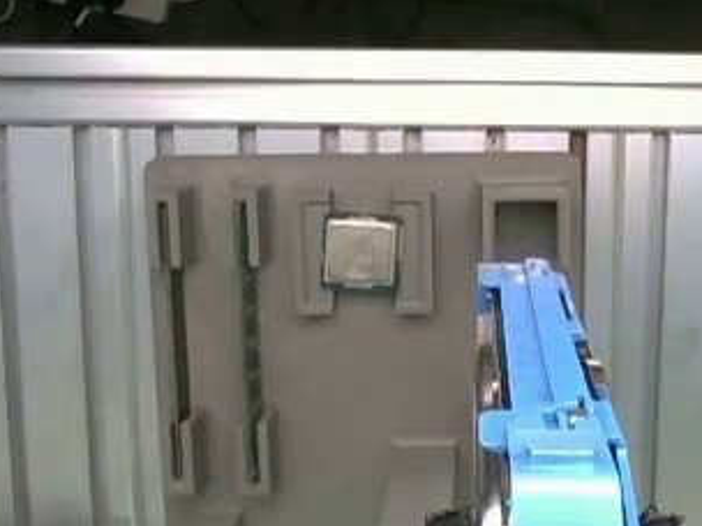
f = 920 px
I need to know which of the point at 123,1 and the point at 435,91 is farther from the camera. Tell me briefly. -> Farther: the point at 123,1
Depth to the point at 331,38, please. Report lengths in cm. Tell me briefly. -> Close to 122.8 cm.
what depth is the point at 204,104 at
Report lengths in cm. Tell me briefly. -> Depth: 44.6 cm.
